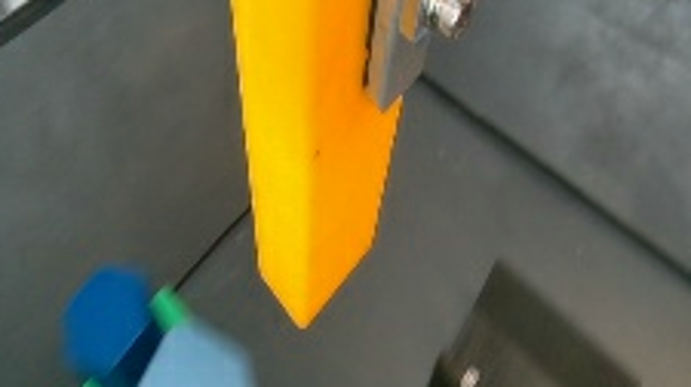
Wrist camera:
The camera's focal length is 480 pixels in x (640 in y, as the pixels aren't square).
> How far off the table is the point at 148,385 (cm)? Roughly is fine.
Approximately 15 cm.
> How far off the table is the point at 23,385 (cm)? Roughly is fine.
Approximately 3 cm.
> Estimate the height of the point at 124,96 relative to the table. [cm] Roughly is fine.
Approximately 11 cm.
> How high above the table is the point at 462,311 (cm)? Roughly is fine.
Approximately 0 cm.
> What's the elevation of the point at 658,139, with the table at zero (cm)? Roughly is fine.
Approximately 6 cm.
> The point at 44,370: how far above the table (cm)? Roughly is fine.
Approximately 3 cm.
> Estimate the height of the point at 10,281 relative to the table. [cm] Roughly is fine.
Approximately 8 cm.
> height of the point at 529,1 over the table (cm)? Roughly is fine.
Approximately 9 cm.
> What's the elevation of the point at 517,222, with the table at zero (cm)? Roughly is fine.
Approximately 0 cm.
